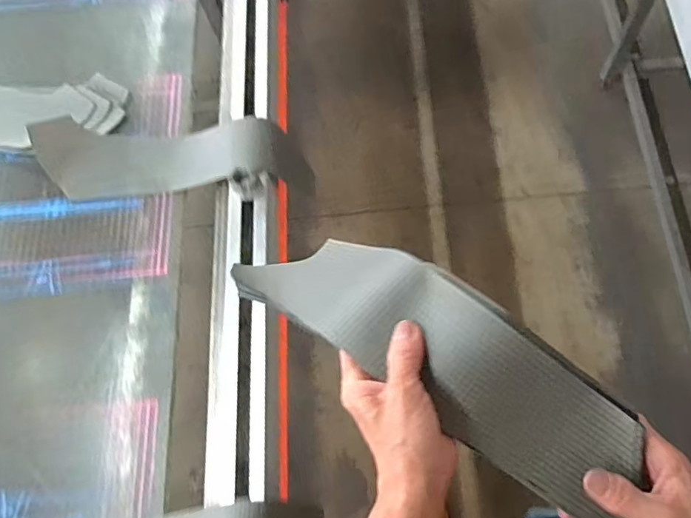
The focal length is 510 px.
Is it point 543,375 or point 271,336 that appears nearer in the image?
point 543,375

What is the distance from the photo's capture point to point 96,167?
2.526ft

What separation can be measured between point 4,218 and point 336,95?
1.079 m

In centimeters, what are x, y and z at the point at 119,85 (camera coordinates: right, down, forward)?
(-32.0, -25.0, 82.0)

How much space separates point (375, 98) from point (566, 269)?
790 millimetres

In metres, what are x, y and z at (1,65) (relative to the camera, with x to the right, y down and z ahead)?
(-0.491, -0.278, 0.849)

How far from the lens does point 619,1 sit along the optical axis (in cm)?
154.0

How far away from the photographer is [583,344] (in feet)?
4.255

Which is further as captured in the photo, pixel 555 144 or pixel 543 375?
pixel 555 144

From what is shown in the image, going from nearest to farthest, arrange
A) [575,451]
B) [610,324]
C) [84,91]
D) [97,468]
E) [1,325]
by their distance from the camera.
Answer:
[575,451] → [97,468] → [1,325] → [84,91] → [610,324]

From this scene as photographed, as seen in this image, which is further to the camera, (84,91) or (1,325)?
(84,91)

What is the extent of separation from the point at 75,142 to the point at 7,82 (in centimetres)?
15.5

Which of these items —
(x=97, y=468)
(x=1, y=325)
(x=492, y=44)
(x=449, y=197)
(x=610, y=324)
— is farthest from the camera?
(x=492, y=44)

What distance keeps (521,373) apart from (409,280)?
112 millimetres

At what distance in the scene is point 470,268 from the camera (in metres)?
1.392

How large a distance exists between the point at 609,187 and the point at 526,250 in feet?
1.032

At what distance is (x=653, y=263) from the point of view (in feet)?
4.295

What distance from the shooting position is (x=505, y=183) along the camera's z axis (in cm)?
151.9

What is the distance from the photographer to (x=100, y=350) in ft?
2.266

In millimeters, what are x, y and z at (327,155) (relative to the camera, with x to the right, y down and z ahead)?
(-40, -310, 1587)

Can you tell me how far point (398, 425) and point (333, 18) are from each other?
5.335 ft

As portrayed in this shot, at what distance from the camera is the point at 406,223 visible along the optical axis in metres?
1.488

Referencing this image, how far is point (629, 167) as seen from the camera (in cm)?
139.3
